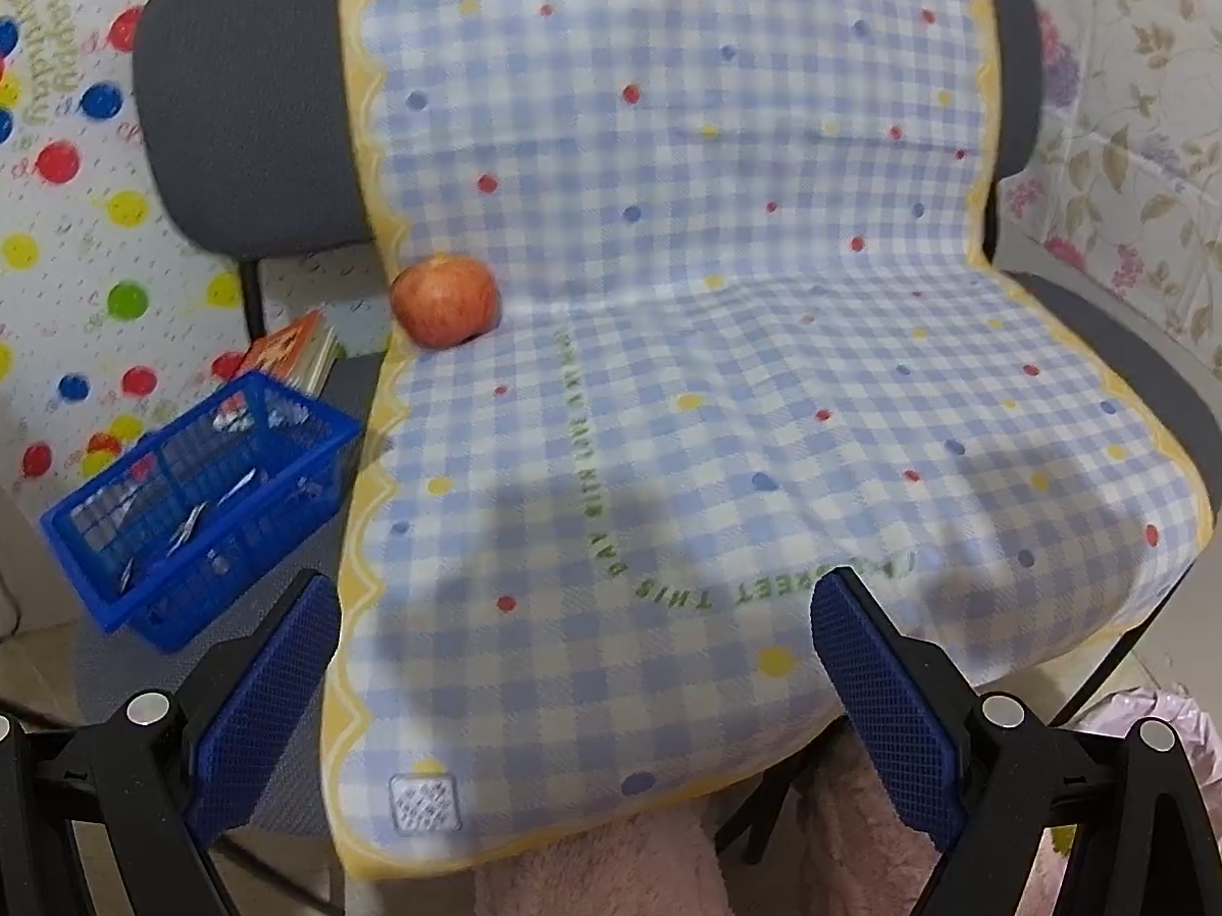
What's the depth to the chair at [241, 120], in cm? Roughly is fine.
40
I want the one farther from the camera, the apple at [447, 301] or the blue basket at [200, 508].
apple
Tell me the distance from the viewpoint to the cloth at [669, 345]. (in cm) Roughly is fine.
43
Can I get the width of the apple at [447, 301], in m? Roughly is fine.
0.08
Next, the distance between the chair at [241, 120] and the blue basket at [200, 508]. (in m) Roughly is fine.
0.29
